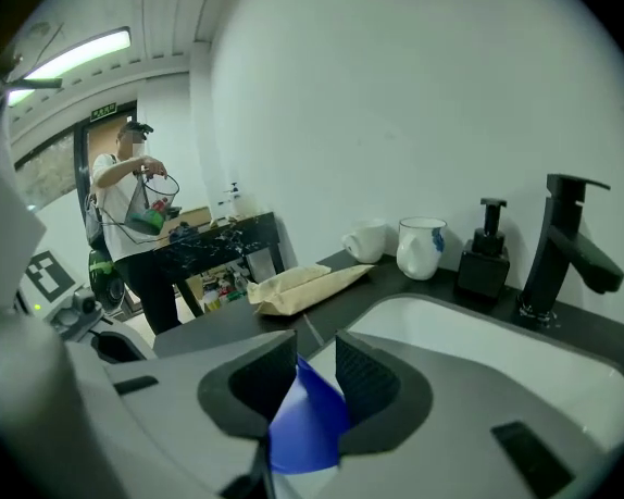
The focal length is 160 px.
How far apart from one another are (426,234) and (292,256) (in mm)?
565

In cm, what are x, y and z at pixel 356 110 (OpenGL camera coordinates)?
(8.9, 29.0, -27.7)

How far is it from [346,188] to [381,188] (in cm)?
9.4

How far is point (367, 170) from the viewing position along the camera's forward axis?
1.037 feet

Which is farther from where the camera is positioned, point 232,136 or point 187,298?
point 232,136

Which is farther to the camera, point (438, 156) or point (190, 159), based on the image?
point (190, 159)

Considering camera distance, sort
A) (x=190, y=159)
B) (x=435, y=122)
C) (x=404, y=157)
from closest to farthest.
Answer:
(x=435, y=122) → (x=404, y=157) → (x=190, y=159)

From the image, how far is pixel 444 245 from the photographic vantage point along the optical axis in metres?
0.208

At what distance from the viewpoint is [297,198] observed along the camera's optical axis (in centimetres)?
54.5

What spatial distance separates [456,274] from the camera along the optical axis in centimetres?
22.8

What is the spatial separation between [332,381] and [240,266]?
3.900ft

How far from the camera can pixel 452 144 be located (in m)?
0.175

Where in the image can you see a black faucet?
[560, 251]

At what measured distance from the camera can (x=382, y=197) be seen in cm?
31.3

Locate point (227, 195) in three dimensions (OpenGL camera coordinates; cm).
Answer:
(-53.9, 35.0, -96.5)

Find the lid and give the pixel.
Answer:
(306, 419)

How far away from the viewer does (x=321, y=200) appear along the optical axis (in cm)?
46.4

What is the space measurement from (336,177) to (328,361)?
38.6 cm

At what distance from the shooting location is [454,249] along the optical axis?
227 mm
